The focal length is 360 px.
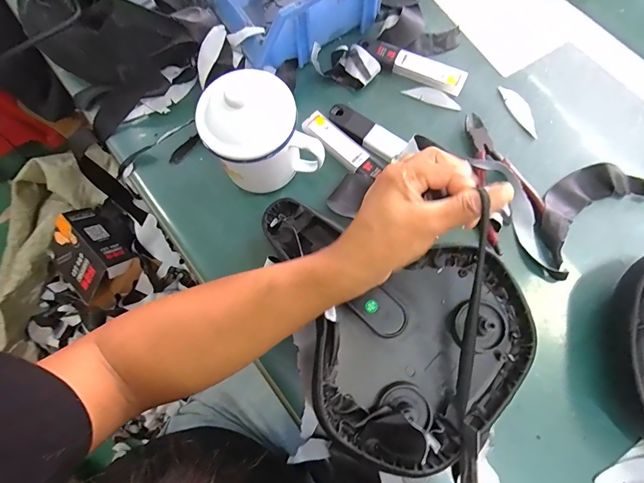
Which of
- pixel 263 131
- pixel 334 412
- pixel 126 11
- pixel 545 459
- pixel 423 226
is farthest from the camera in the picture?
pixel 126 11

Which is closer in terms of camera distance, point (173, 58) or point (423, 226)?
point (423, 226)

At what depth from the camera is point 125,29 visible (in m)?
0.378

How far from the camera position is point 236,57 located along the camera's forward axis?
15.47 inches

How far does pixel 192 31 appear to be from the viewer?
14.94 inches

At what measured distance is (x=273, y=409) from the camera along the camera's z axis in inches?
18.50

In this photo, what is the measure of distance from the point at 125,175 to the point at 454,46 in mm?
404

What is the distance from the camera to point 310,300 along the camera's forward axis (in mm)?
247

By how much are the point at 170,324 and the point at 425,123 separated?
32.9 cm

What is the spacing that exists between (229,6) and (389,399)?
434 millimetres

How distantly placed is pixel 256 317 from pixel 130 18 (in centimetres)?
35.8

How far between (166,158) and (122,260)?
35.8 centimetres

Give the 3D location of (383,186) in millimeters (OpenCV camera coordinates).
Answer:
(42, -38, 245)

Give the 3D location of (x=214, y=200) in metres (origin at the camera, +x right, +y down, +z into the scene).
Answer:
(-0.118, -0.045, 0.389)

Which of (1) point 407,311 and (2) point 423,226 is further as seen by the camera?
(1) point 407,311

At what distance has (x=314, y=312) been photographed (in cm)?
26.0

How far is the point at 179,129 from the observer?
15.05 inches

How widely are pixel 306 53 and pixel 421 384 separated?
0.364 metres

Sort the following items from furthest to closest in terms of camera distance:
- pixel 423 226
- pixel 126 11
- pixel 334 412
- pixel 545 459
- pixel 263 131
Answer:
pixel 126 11, pixel 545 459, pixel 263 131, pixel 334 412, pixel 423 226

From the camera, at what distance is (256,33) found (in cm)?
38.0

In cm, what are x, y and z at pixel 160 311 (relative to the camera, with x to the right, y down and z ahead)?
(-11.6, 5.0, 25.4)

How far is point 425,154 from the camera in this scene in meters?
0.273

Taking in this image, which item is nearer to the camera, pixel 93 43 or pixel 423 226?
pixel 423 226
